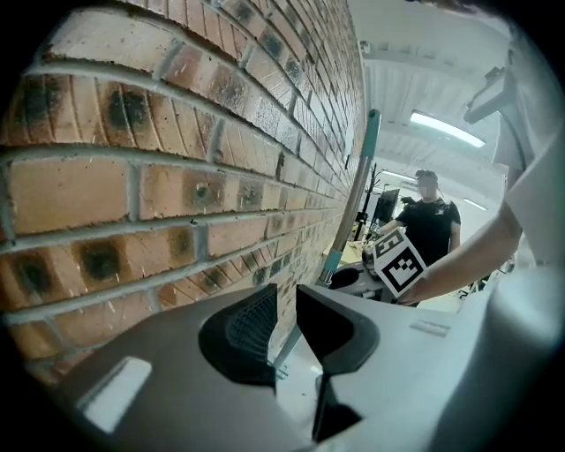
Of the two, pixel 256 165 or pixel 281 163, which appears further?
pixel 281 163

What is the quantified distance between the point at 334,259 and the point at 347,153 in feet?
2.66

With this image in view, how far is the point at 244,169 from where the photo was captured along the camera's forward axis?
0.17m

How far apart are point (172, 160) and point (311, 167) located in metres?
0.32

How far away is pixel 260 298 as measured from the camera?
7.5cm

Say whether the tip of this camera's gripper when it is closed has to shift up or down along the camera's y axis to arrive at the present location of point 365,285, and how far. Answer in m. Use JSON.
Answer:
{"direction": "down", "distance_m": 0.050}

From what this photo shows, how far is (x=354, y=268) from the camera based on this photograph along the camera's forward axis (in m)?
0.24

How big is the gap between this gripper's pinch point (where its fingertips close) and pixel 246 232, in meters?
0.13

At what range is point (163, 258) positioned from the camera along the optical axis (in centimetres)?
10.7

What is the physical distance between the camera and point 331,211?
0.82 metres

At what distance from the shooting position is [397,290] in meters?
0.15

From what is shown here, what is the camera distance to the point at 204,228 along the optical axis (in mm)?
142

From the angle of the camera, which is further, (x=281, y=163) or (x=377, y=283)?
(x=281, y=163)

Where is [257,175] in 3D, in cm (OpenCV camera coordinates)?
(-4.0, -7.2, 19.1)

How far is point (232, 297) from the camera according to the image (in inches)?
2.92

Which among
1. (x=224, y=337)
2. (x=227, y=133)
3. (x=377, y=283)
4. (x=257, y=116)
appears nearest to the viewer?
(x=224, y=337)

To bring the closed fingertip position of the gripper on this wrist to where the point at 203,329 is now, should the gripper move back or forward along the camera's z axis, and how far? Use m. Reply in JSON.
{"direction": "back", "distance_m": 0.066}

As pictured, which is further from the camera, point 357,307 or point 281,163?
point 281,163

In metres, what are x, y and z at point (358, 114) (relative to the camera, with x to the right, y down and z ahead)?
(0.665, -0.974, 0.901)

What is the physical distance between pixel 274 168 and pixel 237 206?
0.10 meters

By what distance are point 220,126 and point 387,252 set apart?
10.72 inches

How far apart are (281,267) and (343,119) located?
70.5 centimetres

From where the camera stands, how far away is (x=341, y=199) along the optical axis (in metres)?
1.04

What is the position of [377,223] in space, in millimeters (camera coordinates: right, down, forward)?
(2074, 15, 2625)

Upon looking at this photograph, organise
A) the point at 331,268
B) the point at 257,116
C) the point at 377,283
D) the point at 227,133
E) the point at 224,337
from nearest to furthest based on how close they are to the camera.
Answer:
the point at 224,337 → the point at 227,133 → the point at 257,116 → the point at 377,283 → the point at 331,268

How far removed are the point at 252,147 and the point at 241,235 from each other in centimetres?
12.9

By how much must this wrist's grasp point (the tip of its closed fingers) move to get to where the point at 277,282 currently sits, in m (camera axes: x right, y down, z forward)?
(-0.029, 0.133, 0.282)
